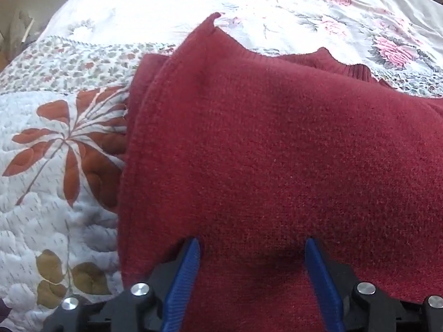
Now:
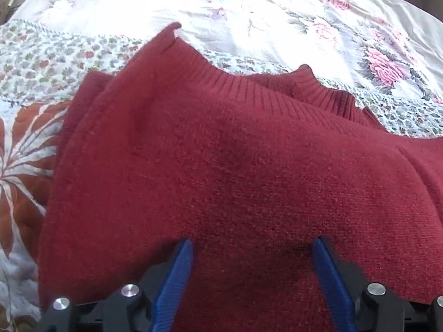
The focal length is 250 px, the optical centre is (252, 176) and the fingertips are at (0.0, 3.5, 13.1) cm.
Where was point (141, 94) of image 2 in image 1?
[198, 66]
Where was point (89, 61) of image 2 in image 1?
[132, 61]
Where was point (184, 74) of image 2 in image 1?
[227, 53]
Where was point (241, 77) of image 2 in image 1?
[272, 57]
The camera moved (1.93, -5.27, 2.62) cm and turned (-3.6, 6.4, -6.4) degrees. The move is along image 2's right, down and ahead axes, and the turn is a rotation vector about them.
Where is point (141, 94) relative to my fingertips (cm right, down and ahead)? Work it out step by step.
In image 1: (198, 66)
Lens distortion: too large to triangulate
Depth by eye: about 13.8 cm
Right of the camera: about -6.8 cm
Down from the camera: about -5.1 cm
Offset = (right, down, depth) - fingertips = (-6.8, -5.1, 13.8) - (0.0, 3.5, 13.1) = (-6.8, -8.6, 0.7) cm
Would closing now pinch that exact spot? no
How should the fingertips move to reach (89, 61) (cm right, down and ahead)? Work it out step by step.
In image 1: (132, 61)
Lens distortion: large, but it has little effect on this depth
Corrected for the turn = (132, 61) rotated by (3.6, -6.4, 6.4) degrees = (107, 18)
Parallax in y = 18 - 61 = -43 px
Pixels from centre = 18 - 176 = -158 px
Depth = (focal length * move down - pixels from centre * move ahead) / parallax = (250 * (-5.27) - (-158) * 2.62) / (-43) = (-1317.5 - (-413.96)) / (-43) = -903.54 / (-43) = 21.0 cm
Right of the camera: about -17.8 cm
Down from the camera: about -12.7 cm
Offset = (right, down, depth) - fingertips = (-17.8, -12.7, 21.0) - (0.0, 3.5, 13.1) = (-17.8, -16.2, 7.9) cm
Would closing now pinch that exact spot? no
